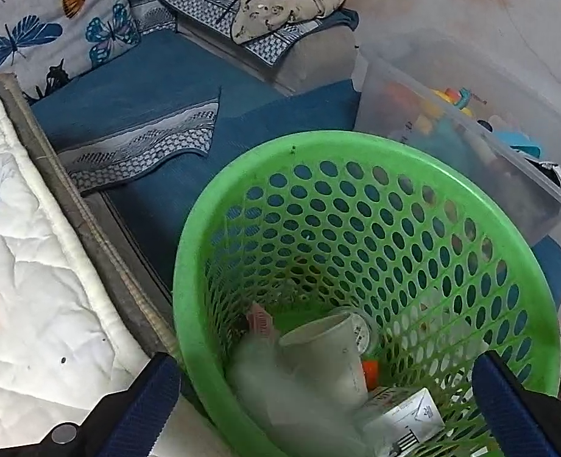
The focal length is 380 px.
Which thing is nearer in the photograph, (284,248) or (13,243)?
(13,243)

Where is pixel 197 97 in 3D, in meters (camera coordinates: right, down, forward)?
(-0.197, -0.303, 0.826)

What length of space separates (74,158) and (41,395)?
0.649 m

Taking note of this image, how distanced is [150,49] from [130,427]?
1130 mm

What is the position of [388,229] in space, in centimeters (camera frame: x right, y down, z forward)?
(10.2, 0.0, 34.5)

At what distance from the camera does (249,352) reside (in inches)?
12.81

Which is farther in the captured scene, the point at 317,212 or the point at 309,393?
the point at 317,212

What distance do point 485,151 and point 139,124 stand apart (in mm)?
671

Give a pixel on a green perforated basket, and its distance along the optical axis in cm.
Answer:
[385, 178], 30.8 cm

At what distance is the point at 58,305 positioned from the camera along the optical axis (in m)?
0.178

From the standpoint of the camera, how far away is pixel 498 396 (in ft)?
0.268

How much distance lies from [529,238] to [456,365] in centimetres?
33.0

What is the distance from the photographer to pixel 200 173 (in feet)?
2.186

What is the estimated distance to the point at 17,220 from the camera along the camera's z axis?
0.208 m

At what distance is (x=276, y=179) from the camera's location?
0.276 meters

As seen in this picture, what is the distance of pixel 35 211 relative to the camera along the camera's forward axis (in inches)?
8.50

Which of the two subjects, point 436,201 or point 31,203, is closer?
point 31,203

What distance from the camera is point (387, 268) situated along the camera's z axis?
37.6 centimetres
